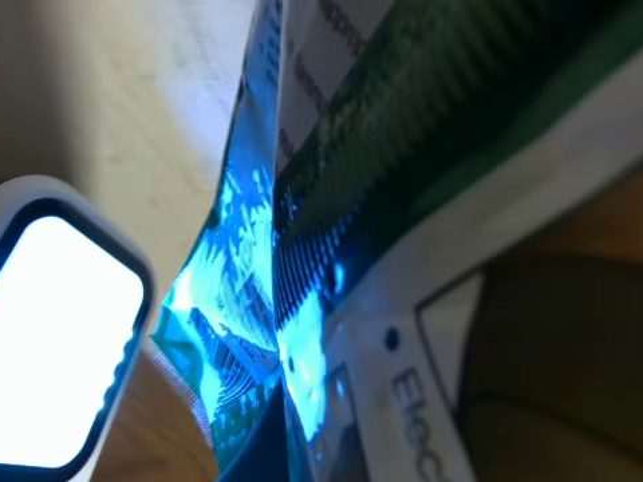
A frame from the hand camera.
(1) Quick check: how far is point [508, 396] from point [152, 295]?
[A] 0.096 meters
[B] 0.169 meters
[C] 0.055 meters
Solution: [B]
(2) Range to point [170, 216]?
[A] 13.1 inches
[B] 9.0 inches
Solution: [B]
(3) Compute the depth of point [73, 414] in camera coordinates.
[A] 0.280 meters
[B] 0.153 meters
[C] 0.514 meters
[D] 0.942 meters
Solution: [B]
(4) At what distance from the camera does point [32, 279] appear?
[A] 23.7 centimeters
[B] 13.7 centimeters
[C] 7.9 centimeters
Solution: [B]
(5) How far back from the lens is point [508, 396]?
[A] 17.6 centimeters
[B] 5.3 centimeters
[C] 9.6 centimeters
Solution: [B]
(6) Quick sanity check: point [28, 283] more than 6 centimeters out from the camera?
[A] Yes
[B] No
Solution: [A]
